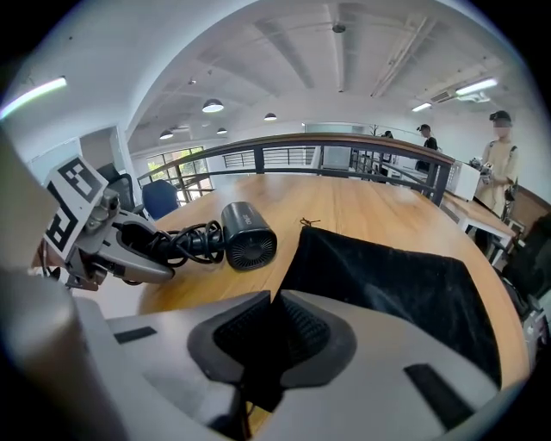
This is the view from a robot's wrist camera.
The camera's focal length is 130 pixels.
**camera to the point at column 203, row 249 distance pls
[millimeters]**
155

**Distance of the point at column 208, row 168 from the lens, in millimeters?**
5777

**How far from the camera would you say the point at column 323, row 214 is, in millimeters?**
306

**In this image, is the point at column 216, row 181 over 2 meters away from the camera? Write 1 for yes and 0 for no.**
1

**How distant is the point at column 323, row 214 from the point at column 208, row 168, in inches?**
277.2

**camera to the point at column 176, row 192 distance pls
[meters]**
1.339

